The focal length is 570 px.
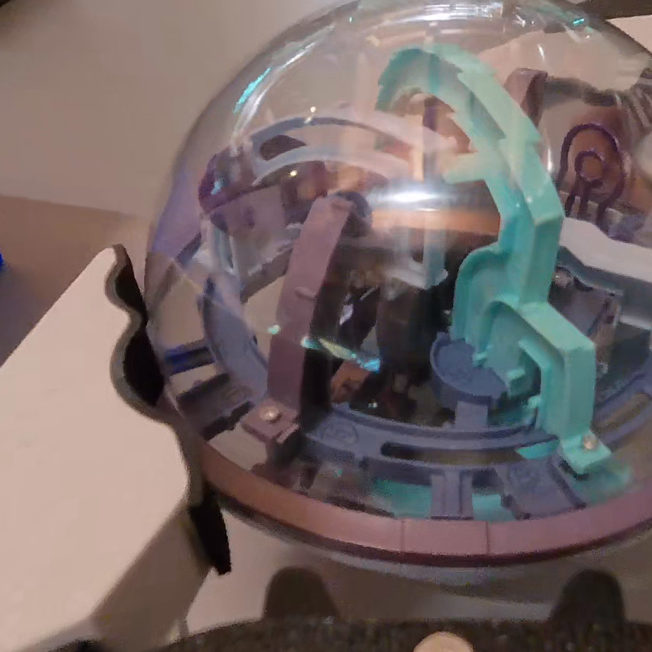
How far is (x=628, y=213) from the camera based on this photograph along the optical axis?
96 millimetres

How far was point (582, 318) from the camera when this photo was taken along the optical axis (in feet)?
0.315

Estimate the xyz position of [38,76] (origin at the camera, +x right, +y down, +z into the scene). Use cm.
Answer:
(-16.4, -15.3, 37.3)

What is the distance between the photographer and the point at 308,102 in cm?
11.2

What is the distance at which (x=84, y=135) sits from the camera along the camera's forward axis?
0.339 m

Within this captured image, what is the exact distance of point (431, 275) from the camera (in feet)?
0.325

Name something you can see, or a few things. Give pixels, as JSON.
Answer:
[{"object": "clear maze ball", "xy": [448, 265]}]

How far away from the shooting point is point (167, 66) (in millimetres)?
379

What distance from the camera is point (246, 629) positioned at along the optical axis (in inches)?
2.34

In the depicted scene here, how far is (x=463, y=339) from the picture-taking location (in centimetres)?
9.9
